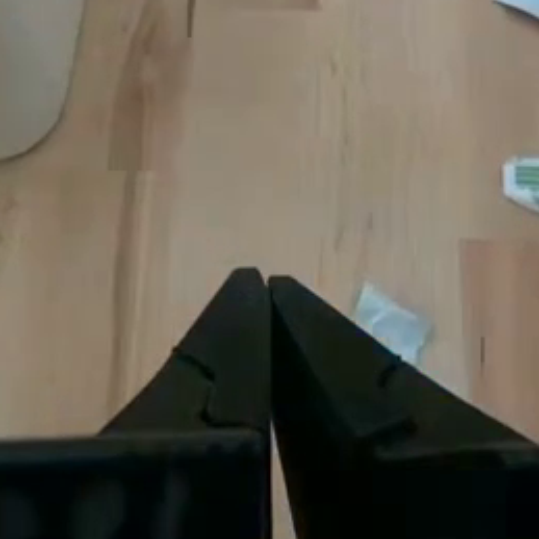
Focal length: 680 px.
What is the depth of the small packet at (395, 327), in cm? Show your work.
Physical span ≈ 2.3 cm
Endpoints: (357, 302), (425, 346)
Span in the image = √((425 − 357)² + (346 − 302)²) = 81 px
Distance from the camera = focal length × physical span / span in the image = 680 × 2.3 / 81 = 19.3 cm
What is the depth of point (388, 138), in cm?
21.7
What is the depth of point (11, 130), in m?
0.203
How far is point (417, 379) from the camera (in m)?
0.071
